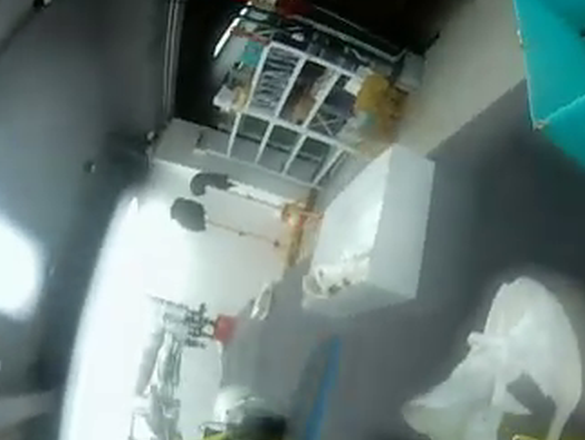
* **camera range to the point at 95,292:** 4.33 m
* **the point at 444,229 depth from viewpoint:** 0.61 m
* **viewer distance to the point at 66,245:** 4.01 m
